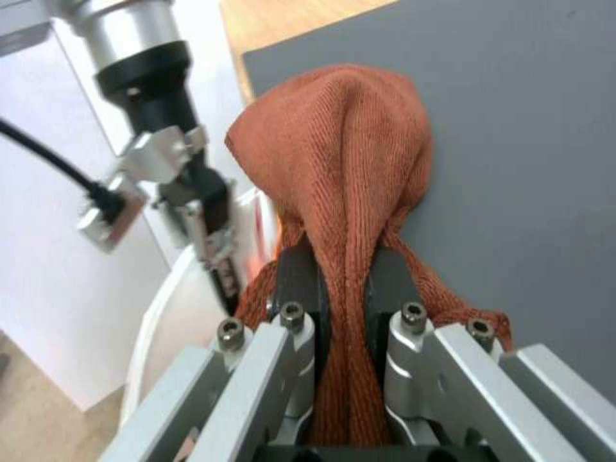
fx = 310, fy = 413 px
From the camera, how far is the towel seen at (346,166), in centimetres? The towel seen at (346,166) sits about 12.2 centimetres away.
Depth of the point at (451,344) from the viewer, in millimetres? The camera is 73 millimetres from the point at (451,344).
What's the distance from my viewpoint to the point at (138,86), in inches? The camera is 8.1 inches from the point at (138,86).
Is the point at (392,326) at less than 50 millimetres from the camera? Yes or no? no
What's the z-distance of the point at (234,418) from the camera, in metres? About 0.060 metres from the camera.
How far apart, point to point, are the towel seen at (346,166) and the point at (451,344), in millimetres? I'd say 66 millimetres.
